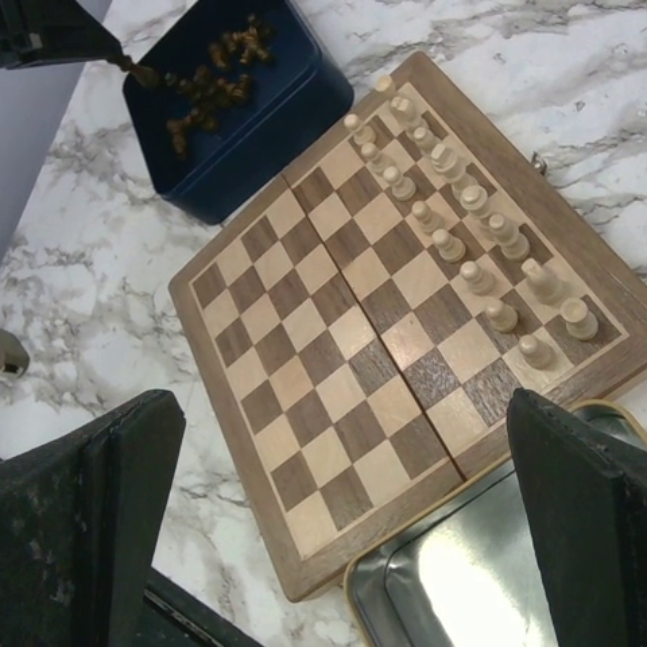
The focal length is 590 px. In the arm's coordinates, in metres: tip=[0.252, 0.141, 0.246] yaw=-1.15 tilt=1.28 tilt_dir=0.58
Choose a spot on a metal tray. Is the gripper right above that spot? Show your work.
Metal tray: at (444, 585)
Where the gripper would land: (548, 482)
Error right in the image ≈ -0.069 m
Error up in the image ≈ -0.056 m
Image right, in the arm's axes = (cos(yaw), sin(yaw)) = (cos(-1.15), sin(-1.15)) = (0.408, -0.913)
Image up, in the arm's axes = (-sin(yaw), cos(yaw)) = (0.913, 0.408)
Move = error right × image right + error up × image up = -0.069 × (0.408, -0.913) + (-0.056) × (0.913, 0.408) = (-0.079, 0.040) m
Goal = tip + move = (0.252, 0.141) + (-0.079, 0.040) = (0.173, 0.181) m
Length of the move = √((-0.079)² + 0.040²) = 0.089 m
Lined up (within 0.02 m)? 0.089 ≥ 0.02, so no
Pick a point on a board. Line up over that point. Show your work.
Board: at (360, 370)
Where the gripper would land: (548, 482)
Error right in the image ≈ -0.108 m
Error up in the image ≈ 0.078 m
Image right, in the arm's axes = (cos(yaw), sin(yaw)) = (cos(-1.15), sin(-1.15)) = (0.408, -0.913)
Image up, in the arm's axes = (-sin(yaw), cos(yaw)) = (0.913, 0.408)
Move = error right × image right + error up × image up = -0.108 × (0.408, -0.913) + 0.078 × (0.913, 0.408) = (0.027, 0.130) m
Goal = tip + move = (0.252, 0.141) + (0.027, 0.130) = (0.279, 0.271) m
Length of the move = √(0.027² + 0.130²) = 0.133 m
Lined up before moving (within 0.02 m)? 0.133 ≥ 0.02, so no
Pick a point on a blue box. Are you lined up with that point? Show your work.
Blue box: at (301, 90)
Where the gripper would land: (548, 482)
Error right in the image ≈ -0.139 m
Error up in the image ≈ 0.300 m
Image right, in the arm's axes = (cos(yaw), sin(yaw)) = (cos(-1.15), sin(-1.15)) = (0.408, -0.913)
Image up, in the arm's axes = (-sin(yaw), cos(yaw)) = (0.913, 0.408)
Move = error right × image right + error up × image up = -0.139 × (0.408, -0.913) + 0.300 × (0.913, 0.408) = (0.217, 0.249) m
Goal = tip + move = (0.252, 0.141) + (0.217, 0.249) = (0.469, 0.390) m
Length of the move = √(0.217² + 0.249²) = 0.330 m
Lined up (within 0.02 m)? 0.330 ≥ 0.02, so no
